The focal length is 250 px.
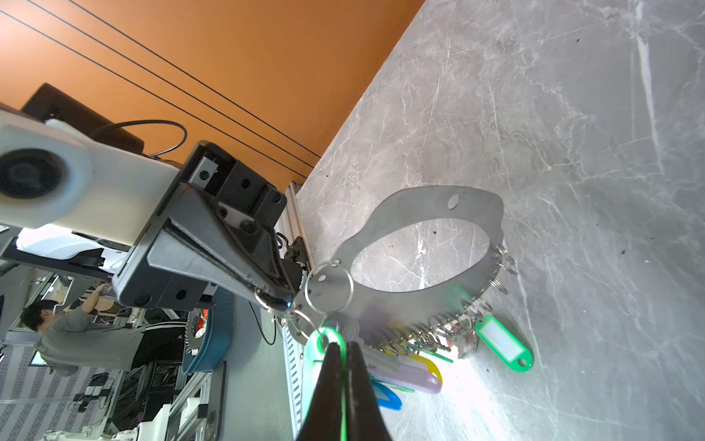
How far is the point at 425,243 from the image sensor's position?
1.057 feet

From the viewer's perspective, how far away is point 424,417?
10.00 inches

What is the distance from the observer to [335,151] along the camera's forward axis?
59.1 centimetres

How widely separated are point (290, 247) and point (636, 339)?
517mm

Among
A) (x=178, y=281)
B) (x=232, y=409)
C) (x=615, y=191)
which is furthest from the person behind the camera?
(x=232, y=409)

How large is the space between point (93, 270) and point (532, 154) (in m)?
0.614

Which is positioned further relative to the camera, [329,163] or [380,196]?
[329,163]

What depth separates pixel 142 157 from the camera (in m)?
0.136

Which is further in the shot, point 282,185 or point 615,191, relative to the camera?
point 282,185

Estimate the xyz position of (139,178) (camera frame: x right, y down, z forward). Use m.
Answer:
(-0.114, -0.018, 0.138)

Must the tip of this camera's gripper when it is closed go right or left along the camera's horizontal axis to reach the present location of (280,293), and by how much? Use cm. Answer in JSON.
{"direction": "left", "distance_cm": 2.9}

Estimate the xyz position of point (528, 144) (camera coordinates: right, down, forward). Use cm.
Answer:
(19.9, -7.0, 26.6)

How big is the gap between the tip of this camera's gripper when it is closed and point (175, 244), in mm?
102

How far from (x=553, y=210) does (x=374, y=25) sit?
0.529 meters

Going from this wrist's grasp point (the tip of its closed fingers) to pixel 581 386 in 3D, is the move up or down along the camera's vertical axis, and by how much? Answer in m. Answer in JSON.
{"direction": "down", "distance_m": 0.069}

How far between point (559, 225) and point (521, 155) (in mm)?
82

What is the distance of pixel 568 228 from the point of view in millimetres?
217

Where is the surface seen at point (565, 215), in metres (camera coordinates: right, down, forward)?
(0.199, 0.002, 0.222)

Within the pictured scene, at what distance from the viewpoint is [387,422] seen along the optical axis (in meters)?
0.281

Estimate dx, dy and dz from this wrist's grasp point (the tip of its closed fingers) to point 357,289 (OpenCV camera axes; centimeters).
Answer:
(0.8, -1.6, 2.6)

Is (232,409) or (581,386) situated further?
(232,409)

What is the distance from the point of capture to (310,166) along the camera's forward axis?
71.8cm

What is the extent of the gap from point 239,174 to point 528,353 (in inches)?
10.40

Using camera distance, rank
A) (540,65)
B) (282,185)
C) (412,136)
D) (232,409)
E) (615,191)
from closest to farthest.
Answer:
(615,191) < (540,65) < (412,136) < (232,409) < (282,185)

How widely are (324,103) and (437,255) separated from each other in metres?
0.476

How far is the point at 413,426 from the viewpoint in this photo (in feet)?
0.851

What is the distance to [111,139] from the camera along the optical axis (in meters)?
0.175
